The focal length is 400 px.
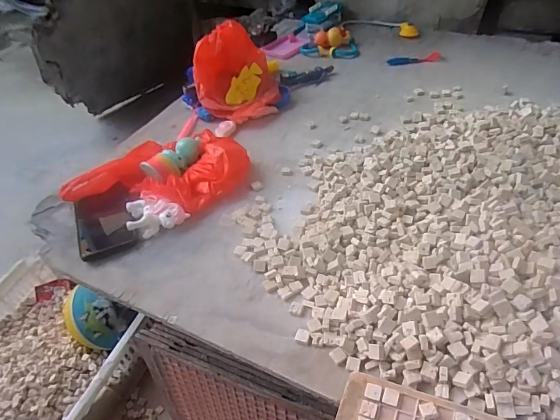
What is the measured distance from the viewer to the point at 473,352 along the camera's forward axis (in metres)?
0.39

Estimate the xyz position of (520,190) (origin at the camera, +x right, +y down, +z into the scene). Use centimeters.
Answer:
(31.9, -2.6, 52.0)

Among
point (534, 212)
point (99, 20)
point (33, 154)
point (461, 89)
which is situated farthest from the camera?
point (33, 154)

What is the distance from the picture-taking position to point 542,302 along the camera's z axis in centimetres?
39.1

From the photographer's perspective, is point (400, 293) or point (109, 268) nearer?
point (400, 293)

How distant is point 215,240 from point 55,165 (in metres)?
1.52

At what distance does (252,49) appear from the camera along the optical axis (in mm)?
880

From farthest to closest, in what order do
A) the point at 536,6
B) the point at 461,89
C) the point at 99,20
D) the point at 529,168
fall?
the point at 99,20 → the point at 536,6 → the point at 461,89 → the point at 529,168

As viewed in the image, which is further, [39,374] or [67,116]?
[67,116]

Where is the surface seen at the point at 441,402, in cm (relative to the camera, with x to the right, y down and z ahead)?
(15.8, 18.9, 37.1)

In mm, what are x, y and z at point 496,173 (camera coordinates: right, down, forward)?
(296, -49, 539)

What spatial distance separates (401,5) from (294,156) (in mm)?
632

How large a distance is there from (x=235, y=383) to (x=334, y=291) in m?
0.25

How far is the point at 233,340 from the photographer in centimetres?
48.1

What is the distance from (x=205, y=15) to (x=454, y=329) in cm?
132.8

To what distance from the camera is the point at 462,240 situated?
47.6 centimetres

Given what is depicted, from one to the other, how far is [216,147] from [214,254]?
0.19 m

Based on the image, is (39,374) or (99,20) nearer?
(39,374)

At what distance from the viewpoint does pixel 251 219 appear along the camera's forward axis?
2.018ft

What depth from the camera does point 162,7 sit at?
5.016 ft

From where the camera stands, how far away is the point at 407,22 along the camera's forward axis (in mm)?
1048

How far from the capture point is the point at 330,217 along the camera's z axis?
586 millimetres

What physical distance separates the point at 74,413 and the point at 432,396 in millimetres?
765
